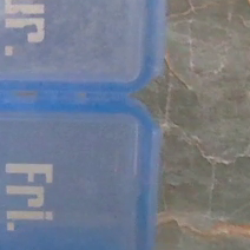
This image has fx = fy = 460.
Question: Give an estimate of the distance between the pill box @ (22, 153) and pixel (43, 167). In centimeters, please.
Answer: 0.4

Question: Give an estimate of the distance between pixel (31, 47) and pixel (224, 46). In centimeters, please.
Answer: 16.0

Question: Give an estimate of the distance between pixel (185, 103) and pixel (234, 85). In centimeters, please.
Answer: 2.1

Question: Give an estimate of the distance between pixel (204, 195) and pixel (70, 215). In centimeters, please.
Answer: 14.8

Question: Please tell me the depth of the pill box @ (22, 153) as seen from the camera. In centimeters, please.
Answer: 6.7

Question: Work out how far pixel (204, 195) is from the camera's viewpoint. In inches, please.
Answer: 8.3

